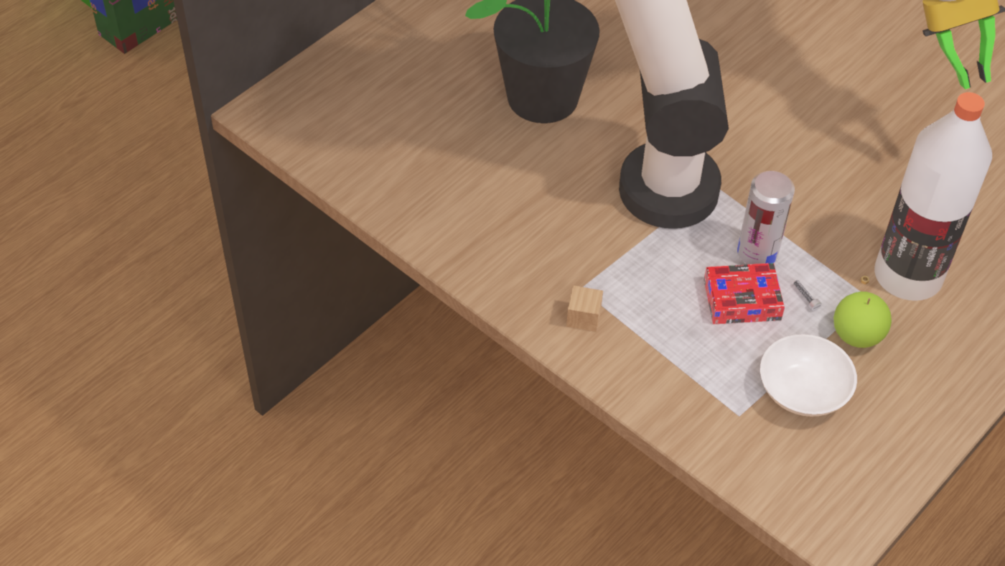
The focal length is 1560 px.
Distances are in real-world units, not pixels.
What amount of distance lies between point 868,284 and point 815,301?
86mm

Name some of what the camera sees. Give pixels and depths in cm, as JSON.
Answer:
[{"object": "bolt", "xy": [804, 291], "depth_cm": 195.8}, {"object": "cube", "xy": [584, 308], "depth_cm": 190.2}]

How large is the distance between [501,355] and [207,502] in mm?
583

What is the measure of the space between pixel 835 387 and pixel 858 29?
2.112 ft

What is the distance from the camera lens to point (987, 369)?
6.243 ft

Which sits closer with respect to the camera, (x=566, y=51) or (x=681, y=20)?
(x=681, y=20)

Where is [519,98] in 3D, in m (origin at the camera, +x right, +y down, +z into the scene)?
(0.023, -0.250, 2.110)

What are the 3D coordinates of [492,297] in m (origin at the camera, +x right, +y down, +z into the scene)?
(-0.012, 0.018, 1.958)

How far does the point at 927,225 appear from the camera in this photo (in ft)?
6.083

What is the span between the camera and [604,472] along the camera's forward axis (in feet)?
8.763

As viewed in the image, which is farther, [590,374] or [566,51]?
[566,51]

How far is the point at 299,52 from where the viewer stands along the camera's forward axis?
2.218m

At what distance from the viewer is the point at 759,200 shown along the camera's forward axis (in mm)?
1896

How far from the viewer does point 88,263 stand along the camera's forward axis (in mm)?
2929

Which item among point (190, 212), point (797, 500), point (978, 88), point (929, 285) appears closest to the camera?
point (797, 500)

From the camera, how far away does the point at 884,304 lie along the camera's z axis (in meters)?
1.888

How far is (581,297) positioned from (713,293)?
0.166 m

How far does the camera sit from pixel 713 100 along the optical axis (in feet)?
6.120
